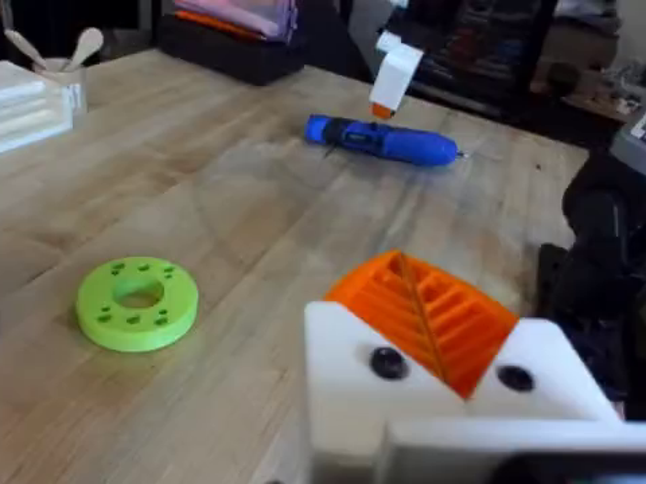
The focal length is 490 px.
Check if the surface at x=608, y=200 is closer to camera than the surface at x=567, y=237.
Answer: yes
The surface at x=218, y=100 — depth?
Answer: 29.3in
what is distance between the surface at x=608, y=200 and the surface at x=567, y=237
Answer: 8.5in
